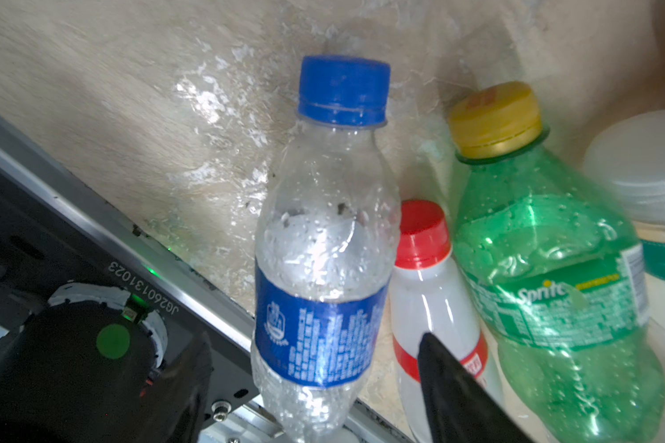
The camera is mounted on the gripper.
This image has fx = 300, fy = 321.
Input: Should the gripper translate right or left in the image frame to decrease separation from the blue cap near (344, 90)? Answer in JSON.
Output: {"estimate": "right"}
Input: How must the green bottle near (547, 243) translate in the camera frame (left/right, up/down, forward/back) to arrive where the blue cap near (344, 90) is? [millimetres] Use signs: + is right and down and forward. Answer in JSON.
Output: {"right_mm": -77, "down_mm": -48, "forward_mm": -18}
